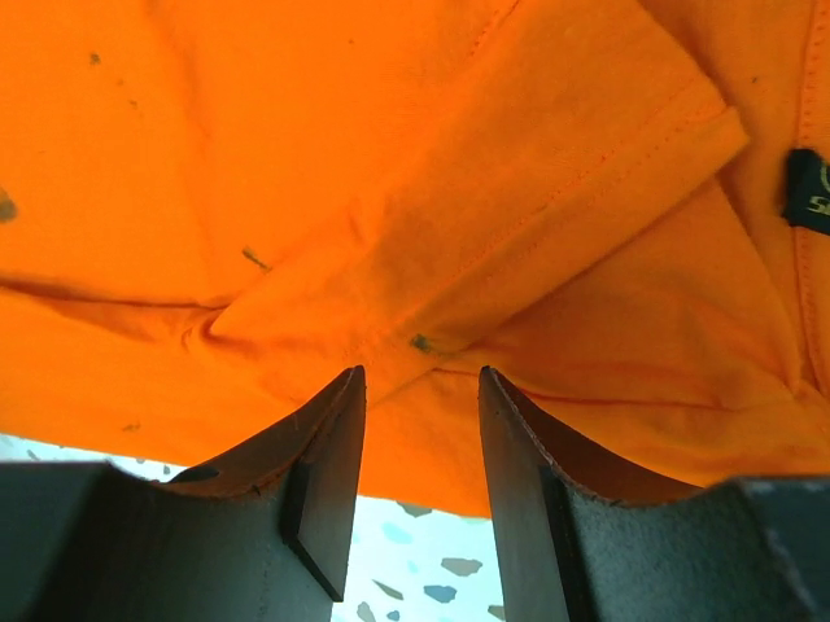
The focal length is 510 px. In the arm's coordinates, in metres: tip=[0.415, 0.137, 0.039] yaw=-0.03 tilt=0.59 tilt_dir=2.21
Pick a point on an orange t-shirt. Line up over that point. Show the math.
Orange t-shirt: pixel (263, 197)
Spot straight below the gripper: (452, 342)
Offset right in the picture ≈ -0.069 m
Offset up in the picture ≈ 0.044 m
Picture right, in the arm's axes = (cos(yaw), sin(yaw)) = (cos(-0.03), sin(-0.03)) = (1.000, -0.030)
Picture up, in the arm's axes = (-sin(yaw), cos(yaw)) = (0.030, 1.000)
Move = offset right × picture right + offset up × picture up = -0.069 × (1.000, -0.030) + 0.044 × (0.030, 1.000) = (-0.068, 0.046) m
New position = tip + move = (0.415, 0.137) + (-0.068, 0.046) = (0.347, 0.183) m
Length of the move = √((-0.068)² + 0.046²) = 0.082 m
Lined up before the move (within 0.02 m)? 0.082 ≥ 0.02, so no
